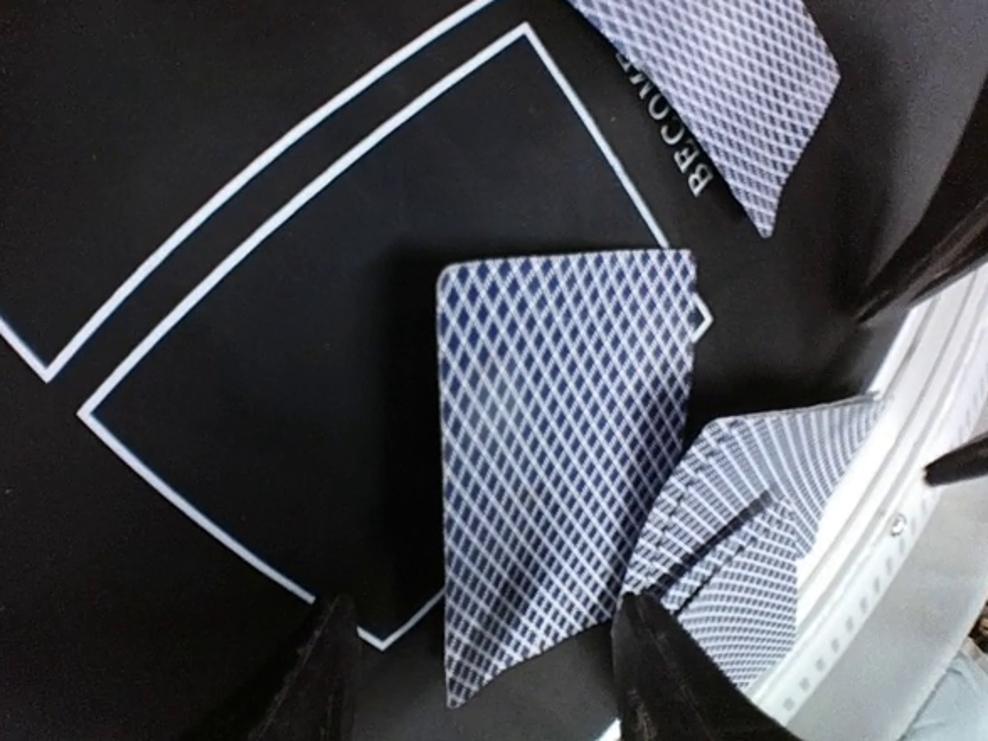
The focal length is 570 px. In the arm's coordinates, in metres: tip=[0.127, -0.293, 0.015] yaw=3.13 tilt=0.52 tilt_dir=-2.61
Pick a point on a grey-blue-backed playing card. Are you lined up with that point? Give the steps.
Grey-blue-backed playing card: at (563, 349)
Going straight down, the gripper lands at: (482, 614)
Gap right in the picture ≈ 0.017 m
Gap up in the picture ≈ 0.046 m
Picture right, in the arm's axes = (cos(yaw), sin(yaw)) = (cos(3.13), sin(3.13)) = (-1.000, 0.012)
Picture up, in the arm's axes = (-sin(yaw), cos(yaw)) = (-0.012, -1.000)
Move = gap right · picture right + gap up · picture up = 0.017 · (-1.000, 0.012) + 0.046 · (-0.012, -1.000) = (-0.018, -0.046) m
Target = tip + move = (0.127, -0.293) + (-0.018, -0.046) = (0.109, -0.339) m
Distance to move = √((-0.018)² + (-0.046)²) = 0.049 m
Lined up (within 0.02 m)? 0.049 ≥ 0.02, so no
